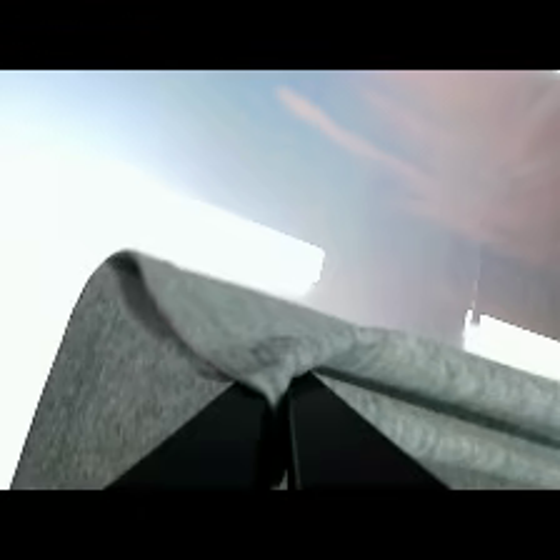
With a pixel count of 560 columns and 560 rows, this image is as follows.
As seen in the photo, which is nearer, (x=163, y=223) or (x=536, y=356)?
(x=163, y=223)

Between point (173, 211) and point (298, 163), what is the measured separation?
8.6 centimetres

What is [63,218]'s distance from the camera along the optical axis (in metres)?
0.29

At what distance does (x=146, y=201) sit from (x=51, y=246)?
54 millimetres

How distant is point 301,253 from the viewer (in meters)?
0.35

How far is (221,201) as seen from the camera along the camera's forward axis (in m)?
0.33

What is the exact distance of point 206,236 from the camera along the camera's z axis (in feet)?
1.07

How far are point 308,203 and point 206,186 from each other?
2.56 inches

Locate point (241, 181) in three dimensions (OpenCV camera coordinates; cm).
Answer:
(-1.1, -6.1, 33.8)

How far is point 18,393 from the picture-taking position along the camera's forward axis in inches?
10.81

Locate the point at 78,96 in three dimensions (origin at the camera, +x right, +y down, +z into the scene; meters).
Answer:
(-0.092, -0.097, 0.302)

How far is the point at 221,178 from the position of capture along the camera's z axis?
33.3cm

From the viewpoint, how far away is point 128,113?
0.31 m

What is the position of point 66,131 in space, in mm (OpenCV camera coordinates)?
(-96, -79, 297)

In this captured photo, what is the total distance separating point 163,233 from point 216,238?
3.0 centimetres

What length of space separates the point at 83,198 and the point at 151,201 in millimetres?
34

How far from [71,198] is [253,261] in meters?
0.10

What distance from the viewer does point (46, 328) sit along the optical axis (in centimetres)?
28.2

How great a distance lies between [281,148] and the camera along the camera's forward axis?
35.3 cm

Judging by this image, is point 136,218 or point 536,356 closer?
point 136,218
